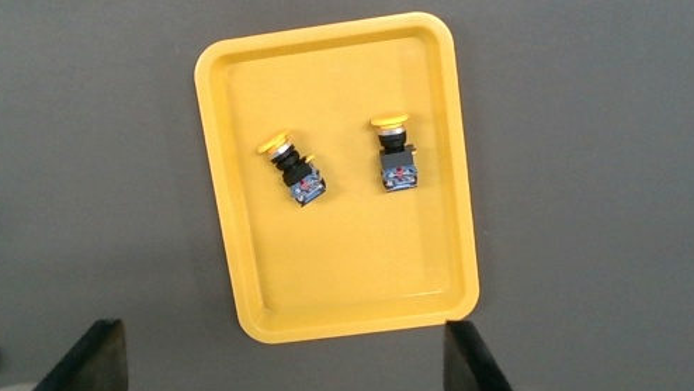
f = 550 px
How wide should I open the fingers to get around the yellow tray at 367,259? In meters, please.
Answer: Probably around 0.27 m.
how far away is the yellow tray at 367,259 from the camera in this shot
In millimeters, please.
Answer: The depth is 614 mm.
